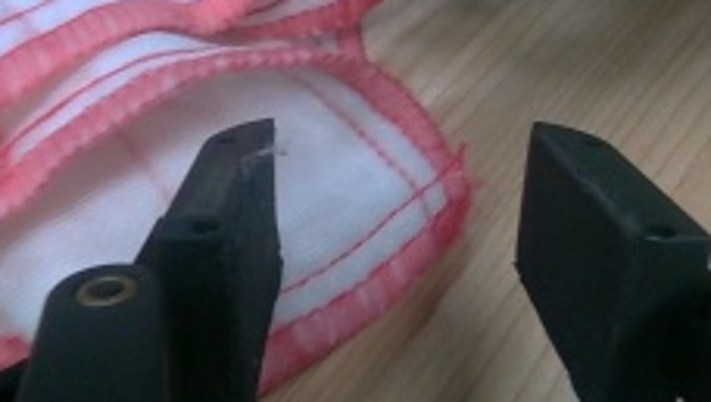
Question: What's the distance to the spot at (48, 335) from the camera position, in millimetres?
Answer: About 63 mm

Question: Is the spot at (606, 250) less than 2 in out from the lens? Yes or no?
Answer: No

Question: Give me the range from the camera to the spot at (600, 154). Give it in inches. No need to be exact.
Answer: About 3 in

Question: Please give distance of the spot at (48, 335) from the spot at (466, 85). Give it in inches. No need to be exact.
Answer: About 4 in

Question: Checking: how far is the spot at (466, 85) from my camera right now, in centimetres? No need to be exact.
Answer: About 15 cm

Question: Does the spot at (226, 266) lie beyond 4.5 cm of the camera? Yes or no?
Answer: Yes

